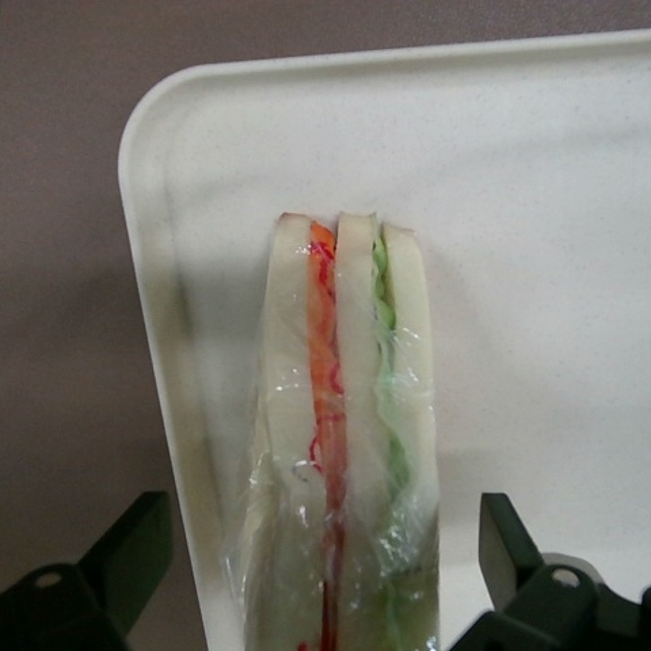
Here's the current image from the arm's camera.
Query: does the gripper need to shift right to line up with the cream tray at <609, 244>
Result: Yes.
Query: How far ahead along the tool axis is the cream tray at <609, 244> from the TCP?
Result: 3.0 centimetres.
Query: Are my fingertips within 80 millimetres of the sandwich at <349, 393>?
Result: Yes.
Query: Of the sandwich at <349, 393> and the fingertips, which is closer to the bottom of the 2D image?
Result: The fingertips.
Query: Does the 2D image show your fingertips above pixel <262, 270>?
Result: No.
